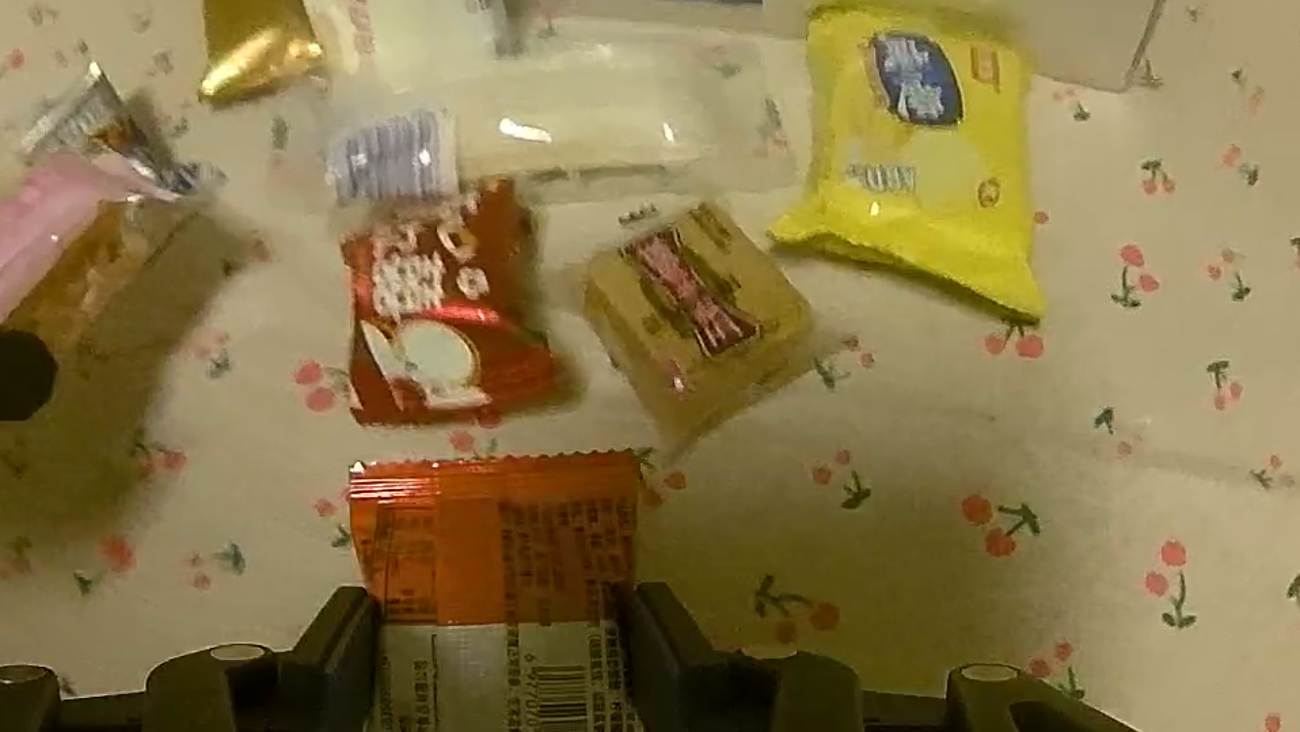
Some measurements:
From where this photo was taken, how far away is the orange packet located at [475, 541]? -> About 14.4 centimetres
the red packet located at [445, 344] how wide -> About 3.6 centimetres
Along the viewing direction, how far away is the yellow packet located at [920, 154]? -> About 21.7 centimetres
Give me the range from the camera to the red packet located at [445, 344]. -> About 20.6 centimetres
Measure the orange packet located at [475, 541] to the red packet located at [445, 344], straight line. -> About 6.9 centimetres
